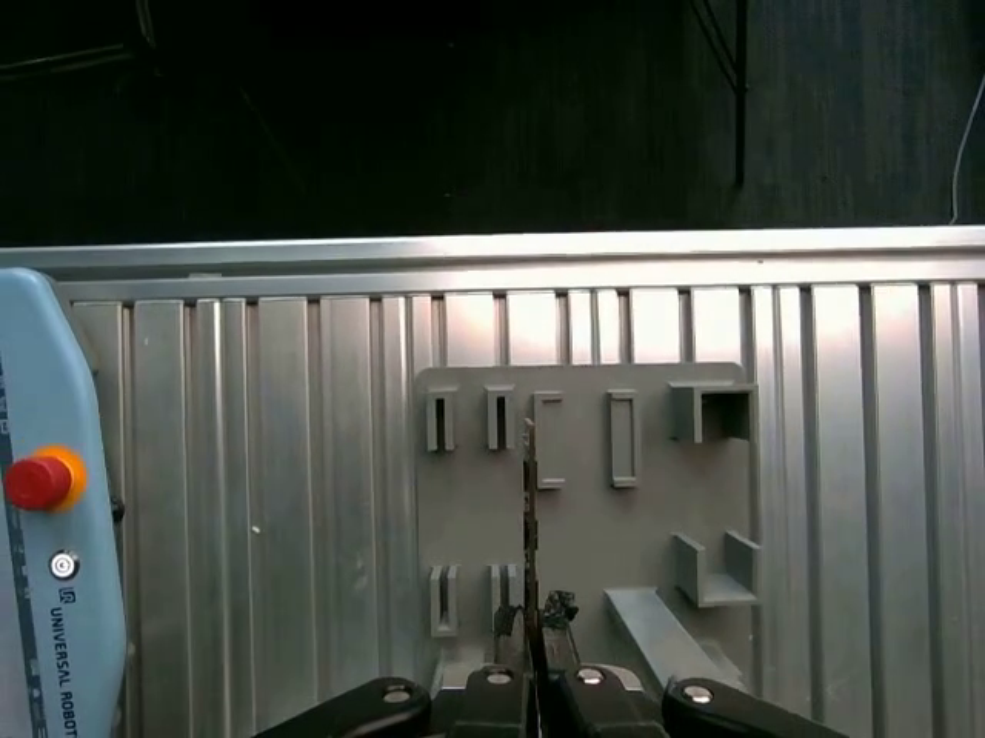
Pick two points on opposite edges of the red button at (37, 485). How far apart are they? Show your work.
Real span ~ 2.8 cm
Opposite edges: (37, 457), (37, 509)
Span in the image = 509 - 457 = 52 px
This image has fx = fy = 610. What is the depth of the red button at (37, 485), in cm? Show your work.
Distance from the camera = focal length * real span / span in the image = 610 * 2.8 / 52 = 32.8 cm
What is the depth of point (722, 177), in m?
1.207
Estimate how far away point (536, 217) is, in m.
1.192
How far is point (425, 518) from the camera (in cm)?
38.1
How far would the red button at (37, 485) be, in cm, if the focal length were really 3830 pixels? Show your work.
Distance from the camera = focal length * real span / span in the image = 3830 * 2.8 / 52 = 206.2 cm
